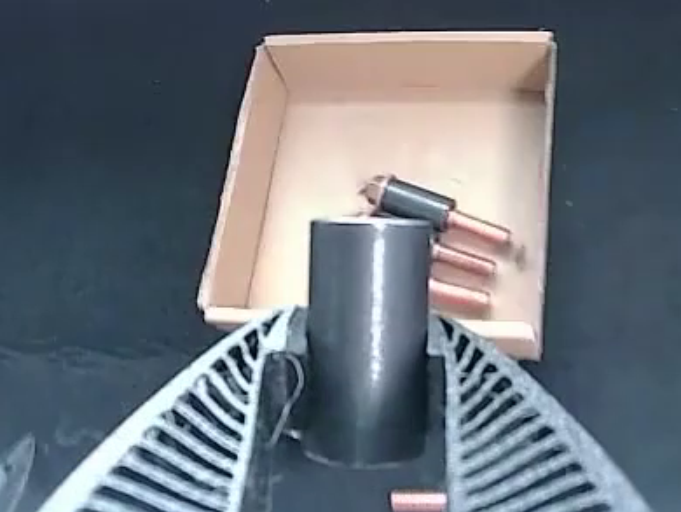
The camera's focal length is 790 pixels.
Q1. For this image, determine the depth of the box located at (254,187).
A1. 43.5 cm from the camera.

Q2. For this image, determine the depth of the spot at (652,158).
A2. 39.4 cm from the camera.

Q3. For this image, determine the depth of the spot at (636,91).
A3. 40.9 cm from the camera.

